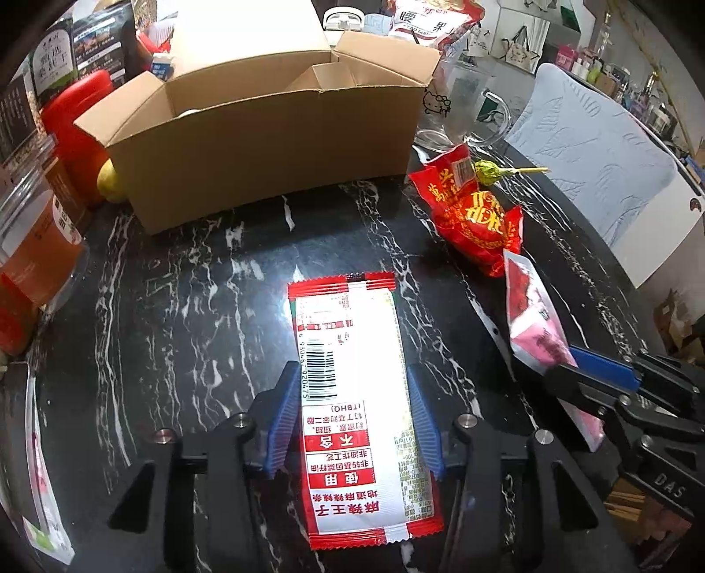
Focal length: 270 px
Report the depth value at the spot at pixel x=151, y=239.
Looks like 17 centimeters.

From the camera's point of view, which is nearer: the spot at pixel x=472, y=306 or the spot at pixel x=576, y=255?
the spot at pixel x=472, y=306

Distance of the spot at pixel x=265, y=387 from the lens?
The depth is 12 centimeters.

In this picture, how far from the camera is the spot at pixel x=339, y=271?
16 centimeters, roughly.

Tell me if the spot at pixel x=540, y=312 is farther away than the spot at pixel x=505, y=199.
no

